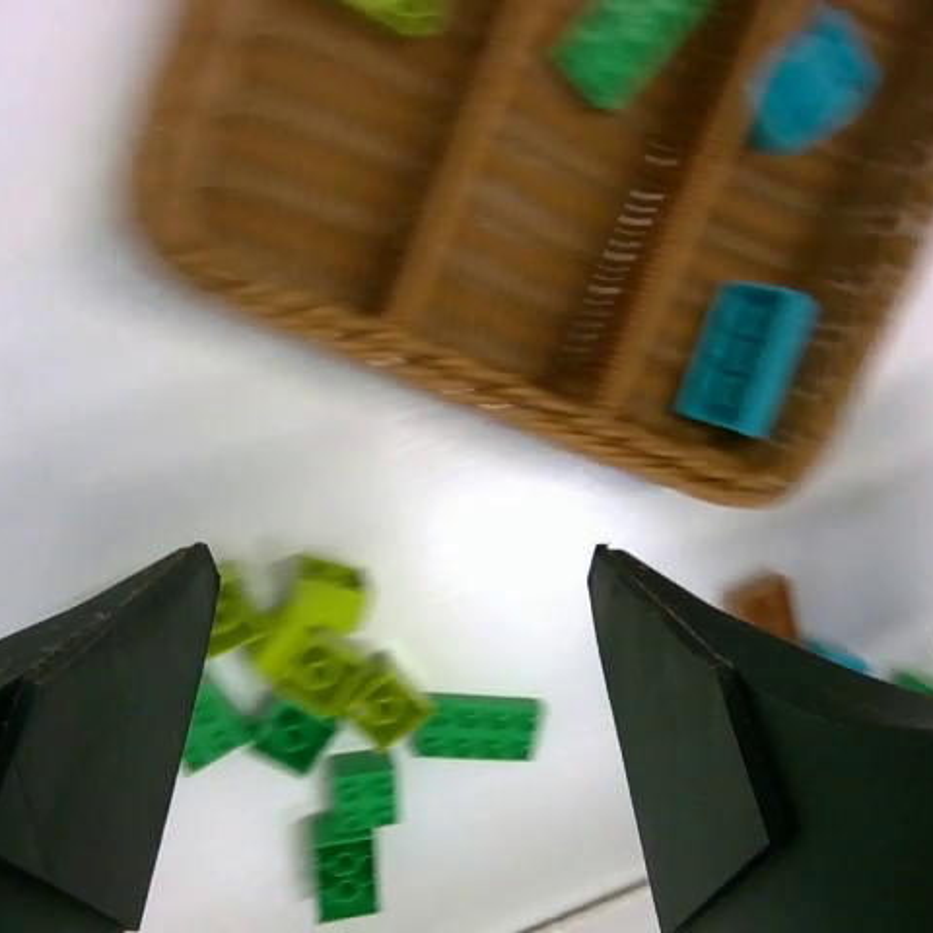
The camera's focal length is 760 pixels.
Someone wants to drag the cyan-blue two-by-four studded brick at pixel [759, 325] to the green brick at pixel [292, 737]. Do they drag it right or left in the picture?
Left.
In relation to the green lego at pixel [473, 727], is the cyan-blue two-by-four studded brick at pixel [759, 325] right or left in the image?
Right.
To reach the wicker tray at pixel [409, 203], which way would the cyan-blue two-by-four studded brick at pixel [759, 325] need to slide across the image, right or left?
Left.
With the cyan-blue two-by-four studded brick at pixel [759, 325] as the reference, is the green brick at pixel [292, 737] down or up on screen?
Down.
